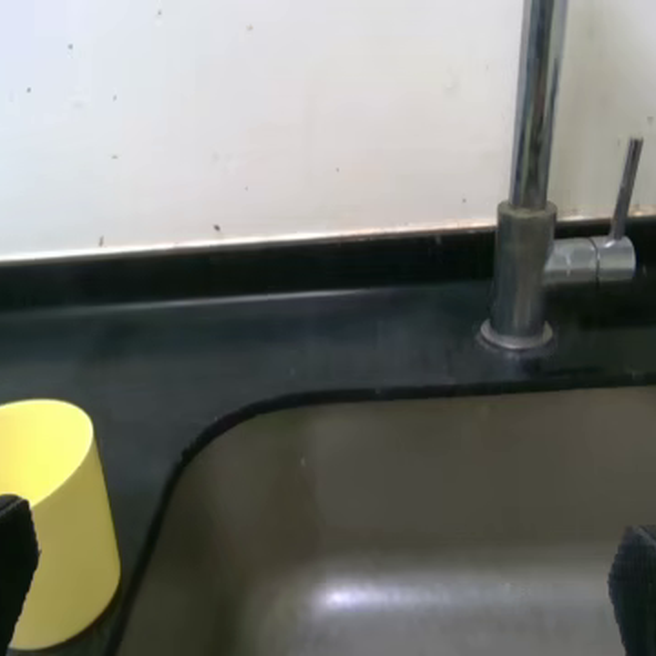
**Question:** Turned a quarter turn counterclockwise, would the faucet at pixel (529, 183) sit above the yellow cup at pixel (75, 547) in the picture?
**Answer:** Yes

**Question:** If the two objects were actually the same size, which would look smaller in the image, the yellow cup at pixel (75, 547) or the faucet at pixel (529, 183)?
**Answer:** The faucet

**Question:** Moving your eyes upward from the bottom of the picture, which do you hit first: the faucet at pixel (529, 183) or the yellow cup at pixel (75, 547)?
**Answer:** The yellow cup

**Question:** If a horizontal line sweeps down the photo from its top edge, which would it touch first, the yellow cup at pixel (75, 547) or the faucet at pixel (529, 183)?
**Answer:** The faucet

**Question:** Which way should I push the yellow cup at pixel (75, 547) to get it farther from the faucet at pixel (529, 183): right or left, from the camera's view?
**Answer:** Left

